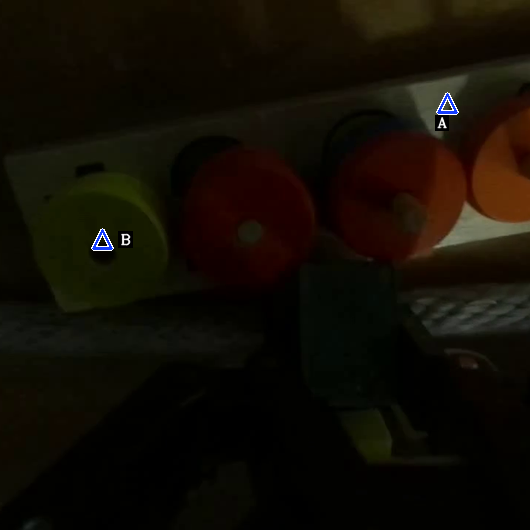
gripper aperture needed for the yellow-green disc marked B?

approx. 0.036 m

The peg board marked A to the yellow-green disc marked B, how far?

approx. 0.105 m

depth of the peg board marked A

approx. 0.155 m

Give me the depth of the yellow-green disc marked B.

approx. 0.146 m

